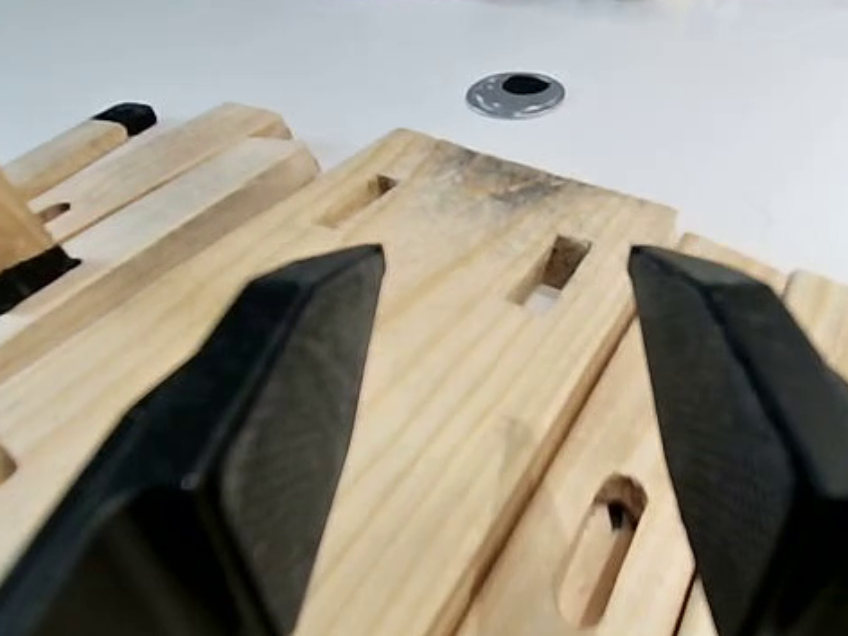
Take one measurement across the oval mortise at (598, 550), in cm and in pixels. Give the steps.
Real span ≈ 1.1 cm
Edge pixels: (573, 541), (622, 559)
Span in pixels = √((622 − 573)² + (559 − 541)²) = 52 px
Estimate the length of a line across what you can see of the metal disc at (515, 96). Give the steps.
Real span ≈ 5.7 cm
Edge pixels: (466, 96), (563, 96)
Span in pixels = 563 − 466 = 97 px
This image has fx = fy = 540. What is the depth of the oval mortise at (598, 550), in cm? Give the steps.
Depth = focal length × real span ÷ span in pixels = 540 × 1.1 ÷ 52 = 11.4 cm
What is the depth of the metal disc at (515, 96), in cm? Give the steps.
Depth = focal length × real span ÷ span in pixels = 540 × 5.7 ÷ 97 = 31.7 cm
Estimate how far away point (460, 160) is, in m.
0.23
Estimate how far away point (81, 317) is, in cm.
18.1
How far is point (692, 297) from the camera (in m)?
0.07
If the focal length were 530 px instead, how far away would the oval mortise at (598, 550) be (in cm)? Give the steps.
Depth = focal length × real span ÷ span in pixels = 530 × 1.1 ÷ 52 = 11.2 cm
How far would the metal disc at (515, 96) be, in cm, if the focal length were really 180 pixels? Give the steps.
Depth = focal length × real span ÷ span in pixels = 180 × 5.7 ÷ 97 = 10.6 cm
